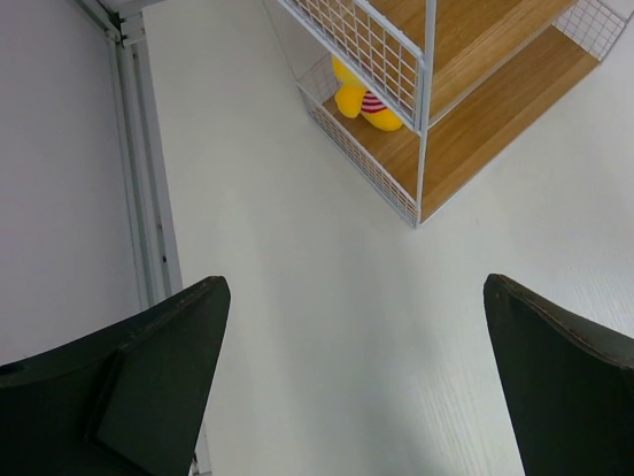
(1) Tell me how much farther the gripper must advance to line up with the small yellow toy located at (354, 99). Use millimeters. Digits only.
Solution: 317
